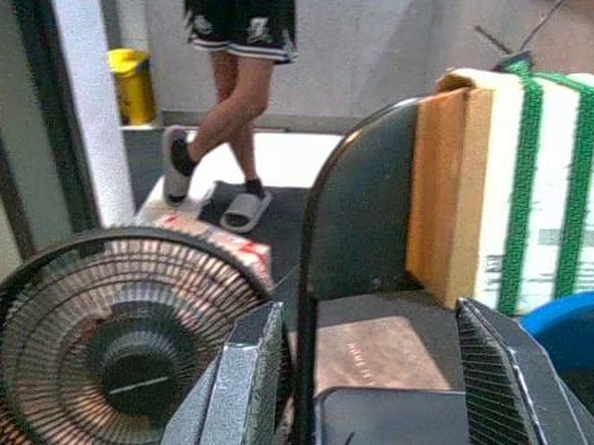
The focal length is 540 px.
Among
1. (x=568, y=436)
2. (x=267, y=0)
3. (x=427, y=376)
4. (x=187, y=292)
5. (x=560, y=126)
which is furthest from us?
(x=267, y=0)

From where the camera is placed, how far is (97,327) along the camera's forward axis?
0.561m

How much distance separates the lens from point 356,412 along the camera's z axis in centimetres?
61.1

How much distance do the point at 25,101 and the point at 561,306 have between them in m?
0.978

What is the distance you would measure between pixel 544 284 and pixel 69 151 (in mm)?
984

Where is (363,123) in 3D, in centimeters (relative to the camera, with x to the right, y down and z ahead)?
(5.9, -8.6, 46.8)

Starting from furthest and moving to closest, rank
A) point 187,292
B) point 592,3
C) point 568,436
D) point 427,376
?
point 427,376, point 592,3, point 187,292, point 568,436

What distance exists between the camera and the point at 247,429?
7.2 cm

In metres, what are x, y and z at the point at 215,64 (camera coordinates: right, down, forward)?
(-0.218, -0.426, 1.466)

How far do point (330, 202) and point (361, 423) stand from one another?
28.6cm

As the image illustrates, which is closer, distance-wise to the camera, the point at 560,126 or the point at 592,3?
the point at 560,126

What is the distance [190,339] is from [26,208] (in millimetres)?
605

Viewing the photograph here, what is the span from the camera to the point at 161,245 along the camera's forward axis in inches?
21.49

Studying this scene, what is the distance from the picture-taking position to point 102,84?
122.3 cm

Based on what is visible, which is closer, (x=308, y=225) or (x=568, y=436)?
(x=568, y=436)

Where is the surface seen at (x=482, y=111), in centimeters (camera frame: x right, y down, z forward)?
(12.9, -7.7, 37.1)

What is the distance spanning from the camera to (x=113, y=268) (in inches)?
21.49

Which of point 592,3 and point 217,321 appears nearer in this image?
point 217,321

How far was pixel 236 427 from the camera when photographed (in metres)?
0.072

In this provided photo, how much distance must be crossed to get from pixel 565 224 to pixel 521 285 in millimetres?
54

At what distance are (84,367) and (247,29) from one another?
40.23 inches

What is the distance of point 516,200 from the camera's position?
0.379 metres

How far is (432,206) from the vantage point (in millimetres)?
422
